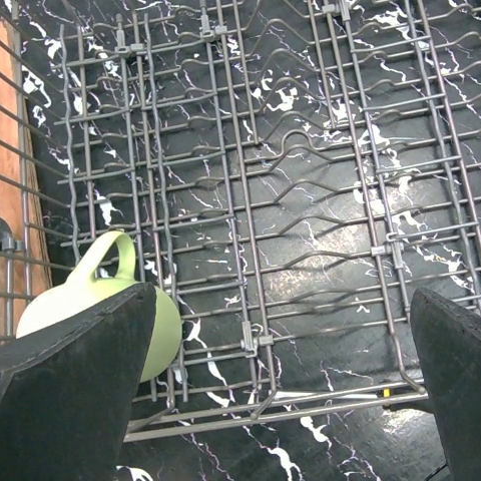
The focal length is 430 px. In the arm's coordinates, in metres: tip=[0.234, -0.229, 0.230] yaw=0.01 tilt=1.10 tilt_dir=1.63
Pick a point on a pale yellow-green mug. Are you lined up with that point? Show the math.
Pale yellow-green mug: at (69, 298)
Going straight down, the gripper lands at: (306, 322)
Offset right in the image ≈ -0.139 m
Offset up in the image ≈ 0.009 m
Image right, in the arm's axes = (cos(yaw), sin(yaw)) = (cos(0.01), sin(0.01)) = (1.000, 0.010)
Image up, in the arm's axes = (-sin(yaw), cos(yaw)) = (-0.010, 1.000)
Move = offset right × image right + offset up × image up = -0.139 × (1.000, 0.010) + 0.009 × (-0.010, 1.000) = (-0.139, 0.008) m
Target = tip + move = (0.234, -0.229) + (-0.139, 0.008) = (0.095, -0.221) m
Length of the move = √((-0.139)² + 0.008²) = 0.139 m
Lined up (within 0.02 m)? 0.139 ≥ 0.02, so no
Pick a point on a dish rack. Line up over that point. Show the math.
Dish rack: at (344, 152)
Going straight down, the gripper lands at: (306, 322)
Offset right in the image ≈ 0.034 m
Offset up in the image ≈ 0.147 m
Image right, in the arm's axes = (cos(yaw), sin(yaw)) = (cos(0.01), sin(0.01)) = (1.000, 0.010)
Image up, in the arm's axes = (-sin(yaw), cos(yaw)) = (-0.010, 1.000)
Move = offset right × image right + offset up × image up = 0.034 × (1.000, 0.010) + 0.147 × (-0.010, 1.000) = (0.033, 0.147) m
Target = tip + move = (0.234, -0.229) + (0.033, 0.147) = (0.267, -0.082) m
Length of the move = √(0.033² + 0.147²) = 0.151 m
Lined up before moving (within 0.02 m)? 0.151 ≥ 0.02, so no
